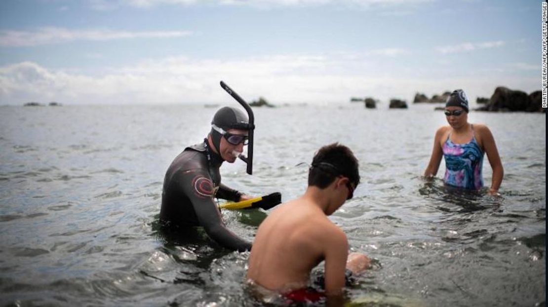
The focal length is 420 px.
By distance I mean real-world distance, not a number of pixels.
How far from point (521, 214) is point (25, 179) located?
1250 cm

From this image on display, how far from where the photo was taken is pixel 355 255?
16.3ft

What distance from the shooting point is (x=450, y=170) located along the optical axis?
29.8 feet

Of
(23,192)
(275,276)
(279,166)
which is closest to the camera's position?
(275,276)

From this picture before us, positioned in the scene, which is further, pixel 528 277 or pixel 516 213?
pixel 516 213

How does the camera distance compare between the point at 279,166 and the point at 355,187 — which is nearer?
the point at 355,187

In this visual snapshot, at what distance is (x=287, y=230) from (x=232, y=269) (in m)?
1.79

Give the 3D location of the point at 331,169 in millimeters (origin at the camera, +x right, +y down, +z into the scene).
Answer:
(523, 145, 3865)

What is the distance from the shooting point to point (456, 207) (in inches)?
324

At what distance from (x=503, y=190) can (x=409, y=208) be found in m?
2.88

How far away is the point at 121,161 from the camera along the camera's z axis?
17047 millimetres

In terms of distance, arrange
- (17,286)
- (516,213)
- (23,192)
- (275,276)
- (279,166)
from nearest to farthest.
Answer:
1. (275,276)
2. (17,286)
3. (516,213)
4. (23,192)
5. (279,166)

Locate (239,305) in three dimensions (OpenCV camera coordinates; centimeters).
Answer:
(-35, 152, 418)

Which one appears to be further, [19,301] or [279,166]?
[279,166]

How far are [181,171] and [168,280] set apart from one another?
1.49 meters

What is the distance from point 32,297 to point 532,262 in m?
6.03

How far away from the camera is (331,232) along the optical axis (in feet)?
11.8

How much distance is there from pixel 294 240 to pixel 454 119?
616cm

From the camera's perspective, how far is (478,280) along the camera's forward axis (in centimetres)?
500

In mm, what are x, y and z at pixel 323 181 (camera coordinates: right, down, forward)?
(454, 255, 3891)

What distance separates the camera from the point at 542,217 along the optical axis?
7543mm

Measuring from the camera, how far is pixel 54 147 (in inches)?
852

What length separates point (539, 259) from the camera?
5566mm
